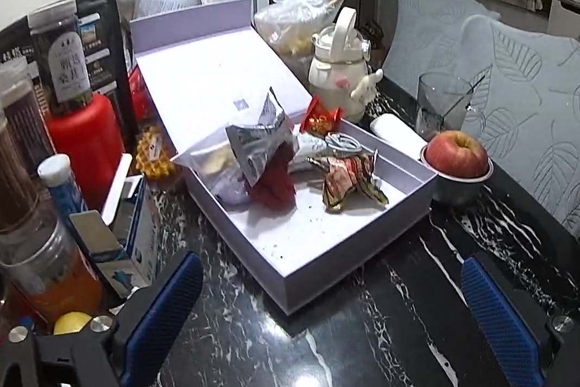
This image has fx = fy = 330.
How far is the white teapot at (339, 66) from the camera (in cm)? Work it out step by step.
Real size ≈ 15.8 cm
Edge pixels: (323, 29), (361, 117)
Size in pixels = √((361 − 323)² + (117 − 29)²) = 96 px
Depth = focal length × real size / size in pixels = 330 × 15.8 / 96 = 54.3 cm
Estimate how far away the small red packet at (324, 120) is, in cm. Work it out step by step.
Real size ≈ 4.8 cm
Edge pixels: (305, 112), (337, 126)
Size in pixels = √((337 − 305)² + (126 − 112)²) = 35 px
Depth = focal length × real size / size in pixels = 330 × 4.8 / 35 = 45.3 cm
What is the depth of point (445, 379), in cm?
22.4
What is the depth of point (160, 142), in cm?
42.0
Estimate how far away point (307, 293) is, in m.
0.284
